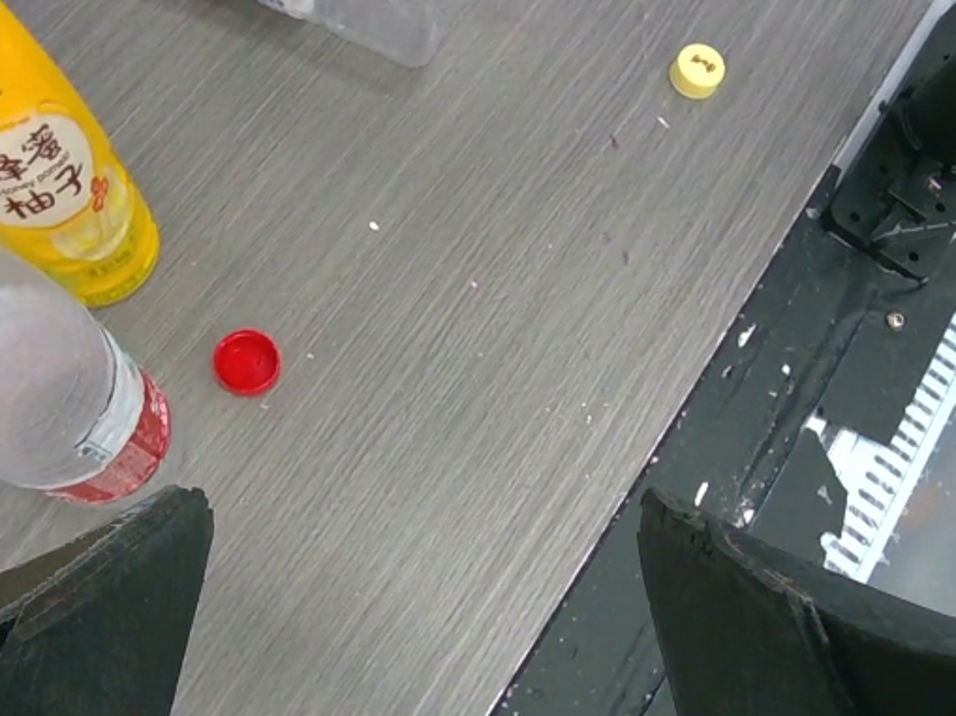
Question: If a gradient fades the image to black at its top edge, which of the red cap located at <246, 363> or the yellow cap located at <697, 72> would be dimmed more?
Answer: the yellow cap

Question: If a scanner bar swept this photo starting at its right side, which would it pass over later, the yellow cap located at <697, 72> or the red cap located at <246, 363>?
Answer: the red cap

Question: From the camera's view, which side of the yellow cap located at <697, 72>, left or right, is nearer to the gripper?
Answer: left

